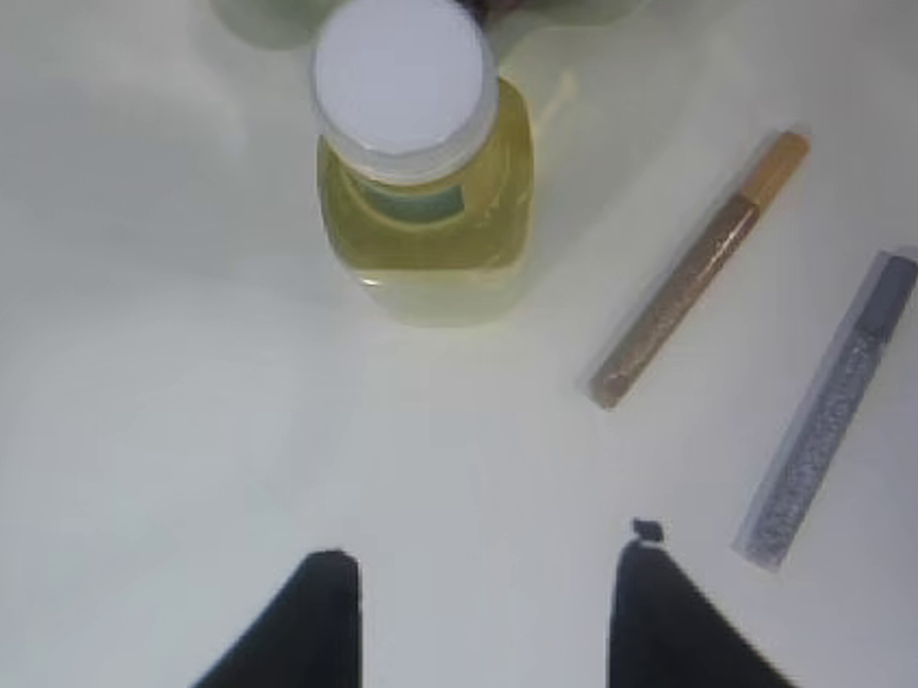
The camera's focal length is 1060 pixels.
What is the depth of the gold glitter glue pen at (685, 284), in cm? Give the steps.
Real span: about 13.1 cm
Endpoints: (597, 400), (800, 134)
Apparent span = sqrt((800 - 597)^2 + (400 - 134)^2) = 335 px
Distance = focal length * real span / apparent span = 1060 * 13.1 / 335 = 41.5 cm
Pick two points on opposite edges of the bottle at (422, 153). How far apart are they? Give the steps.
Real span: about 5.7 cm
Endpoints: (319, 161), (529, 146)
Apparent span = sqrt((529 - 319)^2 + (161 - 146)^2) = 211 px
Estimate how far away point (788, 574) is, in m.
0.41
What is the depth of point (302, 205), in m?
0.43
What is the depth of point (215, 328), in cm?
42.7
